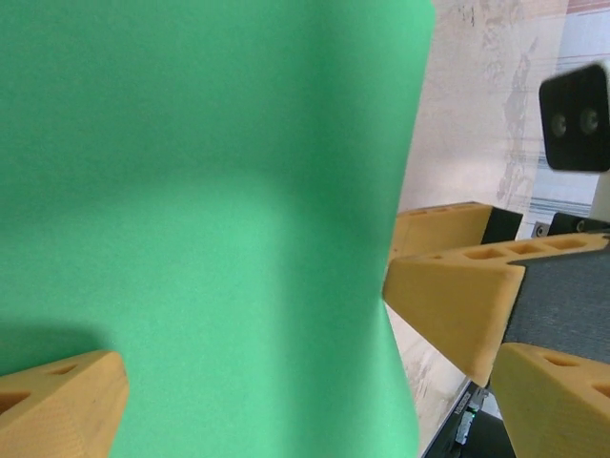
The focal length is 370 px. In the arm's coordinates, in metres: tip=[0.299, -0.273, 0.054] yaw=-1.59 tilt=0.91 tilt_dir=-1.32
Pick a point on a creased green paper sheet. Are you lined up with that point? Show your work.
Creased green paper sheet: at (204, 153)
Spot straight below the gripper: (208, 315)
Gap right in the image ≈ 0.001 m
Gap up in the image ≈ 0.051 m
Image right, in the arm's axes = (cos(yaw), sin(yaw)) = (cos(-1.59), sin(-1.59)) = (-0.019, -1.000)
Image up, in the arm's axes = (-sin(yaw), cos(yaw)) = (1.000, -0.019)
Move = gap right * image right + gap up * image up = 0.001 * (-0.019, -1.000) + 0.051 * (1.000, -0.019) = (0.051, -0.002) m
Target = tip + move = (0.299, -0.273) + (0.051, -0.002) = (0.350, -0.275) m
Distance to move = sqrt(0.051^2 + (-0.002)^2) = 0.051 m
Lined up (within 0.02 m)? 0.051 >= 0.02, so no
